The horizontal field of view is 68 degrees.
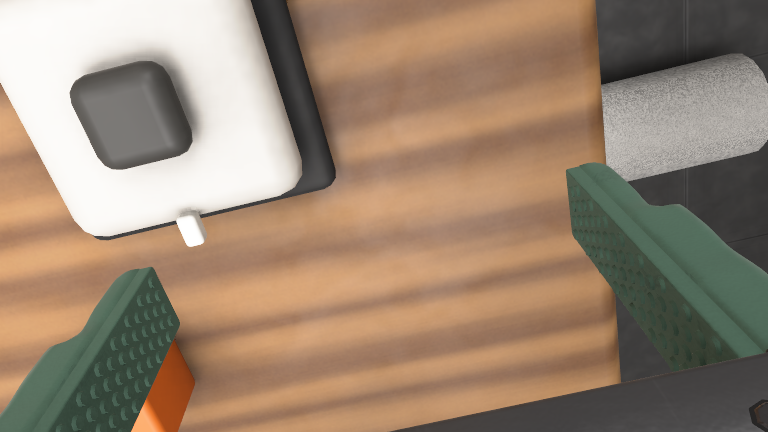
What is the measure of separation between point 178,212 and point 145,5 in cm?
8.0

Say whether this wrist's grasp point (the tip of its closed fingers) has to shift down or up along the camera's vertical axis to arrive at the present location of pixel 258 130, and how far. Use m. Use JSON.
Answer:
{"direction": "up", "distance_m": 0.042}

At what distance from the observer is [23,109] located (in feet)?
0.695

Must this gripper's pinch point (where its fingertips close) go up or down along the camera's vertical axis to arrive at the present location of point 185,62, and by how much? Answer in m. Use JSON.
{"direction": "up", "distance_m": 0.065}

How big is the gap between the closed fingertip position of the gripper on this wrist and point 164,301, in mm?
56

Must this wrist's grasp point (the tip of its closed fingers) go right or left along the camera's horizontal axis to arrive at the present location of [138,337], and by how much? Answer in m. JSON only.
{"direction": "left", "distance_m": 0.053}

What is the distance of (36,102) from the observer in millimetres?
210

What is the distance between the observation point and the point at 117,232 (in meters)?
0.240

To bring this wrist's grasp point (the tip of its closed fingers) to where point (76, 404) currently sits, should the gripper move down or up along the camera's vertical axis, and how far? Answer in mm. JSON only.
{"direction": "down", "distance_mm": 27}

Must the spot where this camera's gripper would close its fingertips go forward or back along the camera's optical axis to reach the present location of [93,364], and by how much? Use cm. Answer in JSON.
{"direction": "back", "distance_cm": 3.6}

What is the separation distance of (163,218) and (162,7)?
0.276ft

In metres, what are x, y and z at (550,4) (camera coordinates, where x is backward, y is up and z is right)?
(-0.241, 0.090, 0.071)

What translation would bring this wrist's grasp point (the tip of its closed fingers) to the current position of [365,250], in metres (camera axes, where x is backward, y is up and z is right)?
(-0.136, -0.008, -0.004)

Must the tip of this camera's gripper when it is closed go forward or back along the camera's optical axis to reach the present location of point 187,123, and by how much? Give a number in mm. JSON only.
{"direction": "forward", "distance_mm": 55}

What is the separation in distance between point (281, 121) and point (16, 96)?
0.318 feet

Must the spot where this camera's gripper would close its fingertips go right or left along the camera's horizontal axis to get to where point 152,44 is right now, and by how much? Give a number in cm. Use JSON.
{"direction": "left", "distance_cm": 7.7}

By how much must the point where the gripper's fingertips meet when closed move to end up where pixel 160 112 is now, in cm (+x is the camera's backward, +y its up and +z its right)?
(-4.6, 4.5, -7.3)

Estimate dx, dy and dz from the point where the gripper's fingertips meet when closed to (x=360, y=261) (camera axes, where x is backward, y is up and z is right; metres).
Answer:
(-0.139, -0.014, -0.007)

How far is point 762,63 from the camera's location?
106.7 cm

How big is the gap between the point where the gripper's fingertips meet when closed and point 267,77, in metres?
0.097
